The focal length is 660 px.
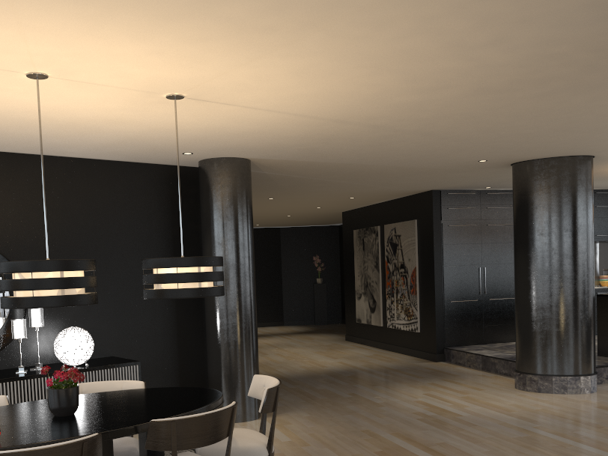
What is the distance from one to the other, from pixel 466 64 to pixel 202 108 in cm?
183

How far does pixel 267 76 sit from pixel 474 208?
7389mm

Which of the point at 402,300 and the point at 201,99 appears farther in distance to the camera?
the point at 402,300

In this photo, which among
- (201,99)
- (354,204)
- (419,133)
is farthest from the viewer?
(354,204)

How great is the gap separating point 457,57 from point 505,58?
0.30m

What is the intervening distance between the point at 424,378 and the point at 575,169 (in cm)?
329

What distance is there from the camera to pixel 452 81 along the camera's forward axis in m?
4.41

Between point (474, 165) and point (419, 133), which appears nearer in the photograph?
point (419, 133)

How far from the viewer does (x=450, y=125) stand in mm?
5785

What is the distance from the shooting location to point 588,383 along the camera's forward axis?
7630mm

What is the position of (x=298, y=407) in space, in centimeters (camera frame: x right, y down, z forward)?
(-6, 203, 733)

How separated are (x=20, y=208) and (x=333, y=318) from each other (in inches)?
511

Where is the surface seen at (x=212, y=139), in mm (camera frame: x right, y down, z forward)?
(-808, -769, 5912)

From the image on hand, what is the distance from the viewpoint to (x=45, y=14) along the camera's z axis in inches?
118

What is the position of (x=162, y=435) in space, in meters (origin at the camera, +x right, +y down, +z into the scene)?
(-0.76, 1.10, 3.40)

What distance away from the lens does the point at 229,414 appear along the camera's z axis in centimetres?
368

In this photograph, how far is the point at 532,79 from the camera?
176 inches

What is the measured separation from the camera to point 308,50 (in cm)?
366

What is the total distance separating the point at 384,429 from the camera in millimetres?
6212

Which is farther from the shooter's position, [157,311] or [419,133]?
[157,311]

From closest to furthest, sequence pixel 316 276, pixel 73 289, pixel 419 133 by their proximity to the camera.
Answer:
1. pixel 73 289
2. pixel 419 133
3. pixel 316 276

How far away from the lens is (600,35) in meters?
3.67

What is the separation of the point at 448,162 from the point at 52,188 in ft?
14.4
